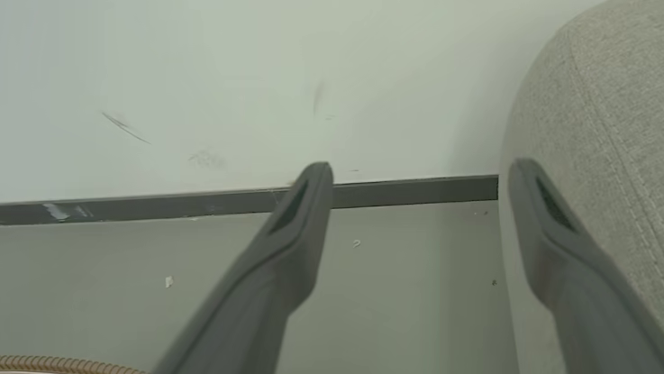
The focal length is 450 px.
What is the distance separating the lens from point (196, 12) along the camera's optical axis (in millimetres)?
437

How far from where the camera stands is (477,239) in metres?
0.528

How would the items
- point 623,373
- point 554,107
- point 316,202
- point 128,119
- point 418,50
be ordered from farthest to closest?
point 128,119 > point 418,50 > point 554,107 > point 316,202 > point 623,373

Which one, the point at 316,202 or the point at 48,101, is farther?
the point at 48,101

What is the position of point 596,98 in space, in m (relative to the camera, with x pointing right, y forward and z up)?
(0.130, 0.201, 0.043)

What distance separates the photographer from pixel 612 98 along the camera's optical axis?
0.633 feet

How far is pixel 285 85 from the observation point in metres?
0.482

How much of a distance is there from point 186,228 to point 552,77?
54.5 centimetres

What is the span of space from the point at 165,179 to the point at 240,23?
277 millimetres

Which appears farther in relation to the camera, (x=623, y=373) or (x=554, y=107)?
(x=554, y=107)

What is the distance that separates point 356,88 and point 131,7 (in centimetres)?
23.0

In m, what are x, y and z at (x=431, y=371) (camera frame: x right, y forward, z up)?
(0.099, 0.443, -0.183)

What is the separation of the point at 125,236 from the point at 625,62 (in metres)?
0.661

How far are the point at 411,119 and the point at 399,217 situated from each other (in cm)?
14.7

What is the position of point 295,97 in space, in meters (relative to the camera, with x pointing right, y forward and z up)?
(-0.037, 0.492, 0.097)

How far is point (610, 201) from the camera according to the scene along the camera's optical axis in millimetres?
171

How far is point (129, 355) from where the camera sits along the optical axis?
0.543 metres

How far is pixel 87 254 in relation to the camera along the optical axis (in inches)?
26.55

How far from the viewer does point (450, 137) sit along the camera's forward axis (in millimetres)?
495

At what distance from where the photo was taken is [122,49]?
19.08 inches

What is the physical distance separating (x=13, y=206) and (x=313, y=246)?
0.798 m

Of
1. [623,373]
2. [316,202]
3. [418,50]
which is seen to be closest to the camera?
[623,373]
